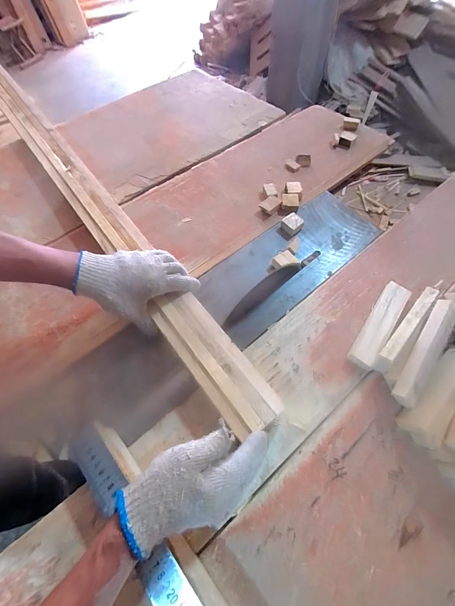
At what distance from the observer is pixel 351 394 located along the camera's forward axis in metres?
0.400

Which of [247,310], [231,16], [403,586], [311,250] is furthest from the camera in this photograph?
[231,16]

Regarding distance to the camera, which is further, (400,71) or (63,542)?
(400,71)

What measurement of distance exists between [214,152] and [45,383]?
604 millimetres

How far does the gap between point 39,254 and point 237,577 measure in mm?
443

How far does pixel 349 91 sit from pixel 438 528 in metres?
2.184

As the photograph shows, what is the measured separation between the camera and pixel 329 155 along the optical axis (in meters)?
0.679

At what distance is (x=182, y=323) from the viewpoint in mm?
413

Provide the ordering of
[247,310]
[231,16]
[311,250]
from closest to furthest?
1. [247,310]
2. [311,250]
3. [231,16]

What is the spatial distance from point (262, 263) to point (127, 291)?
248 mm

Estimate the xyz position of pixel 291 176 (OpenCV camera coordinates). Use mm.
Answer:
(145, -285, 645)

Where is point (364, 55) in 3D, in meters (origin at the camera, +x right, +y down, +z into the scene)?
(0.802, -1.447, 1.667)

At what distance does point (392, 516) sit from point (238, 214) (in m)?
0.535

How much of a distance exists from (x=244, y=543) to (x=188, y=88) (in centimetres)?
115.2

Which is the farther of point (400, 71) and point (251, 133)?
point (400, 71)

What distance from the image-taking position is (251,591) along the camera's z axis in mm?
314

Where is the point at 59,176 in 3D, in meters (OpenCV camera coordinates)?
(-0.360, -0.272, 0.612)

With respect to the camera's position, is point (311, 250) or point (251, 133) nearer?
point (311, 250)

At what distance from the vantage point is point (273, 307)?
0.487 m

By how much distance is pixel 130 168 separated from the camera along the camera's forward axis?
2.182 ft

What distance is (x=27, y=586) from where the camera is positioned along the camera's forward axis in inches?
12.42

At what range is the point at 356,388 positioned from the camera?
403mm

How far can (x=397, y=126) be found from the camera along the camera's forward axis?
174.2cm
